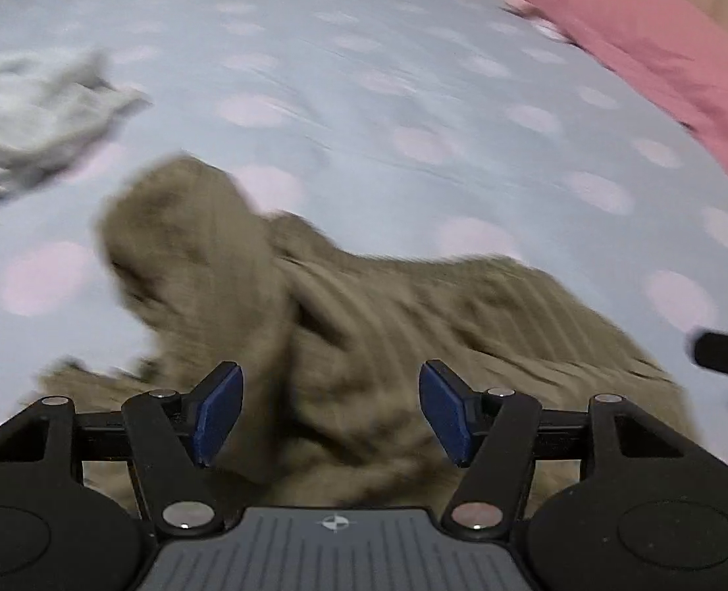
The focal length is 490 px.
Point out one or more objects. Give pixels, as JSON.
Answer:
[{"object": "crumpled brown striped garment", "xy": [332, 316]}]

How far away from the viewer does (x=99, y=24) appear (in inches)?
27.09

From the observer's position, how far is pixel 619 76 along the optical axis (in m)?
0.719

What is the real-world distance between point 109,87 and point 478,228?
467 mm

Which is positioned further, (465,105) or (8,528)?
(465,105)

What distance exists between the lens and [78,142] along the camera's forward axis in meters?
0.390

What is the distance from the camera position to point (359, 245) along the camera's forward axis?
35.8 centimetres

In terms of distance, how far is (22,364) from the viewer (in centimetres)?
25.2

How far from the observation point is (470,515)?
0.063 meters

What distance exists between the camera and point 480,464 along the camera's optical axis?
0.076 m

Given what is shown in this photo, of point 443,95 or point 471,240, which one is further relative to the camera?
point 443,95

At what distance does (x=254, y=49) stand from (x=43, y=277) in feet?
1.511

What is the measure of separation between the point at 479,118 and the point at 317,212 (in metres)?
0.259

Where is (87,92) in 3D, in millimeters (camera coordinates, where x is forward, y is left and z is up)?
(418, 286, 207)

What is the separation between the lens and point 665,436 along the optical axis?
8.0 centimetres

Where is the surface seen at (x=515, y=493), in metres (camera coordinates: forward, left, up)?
(0.068, -0.023, -0.030)

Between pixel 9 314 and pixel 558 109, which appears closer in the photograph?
pixel 9 314

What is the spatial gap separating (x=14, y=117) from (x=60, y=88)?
0.070 m
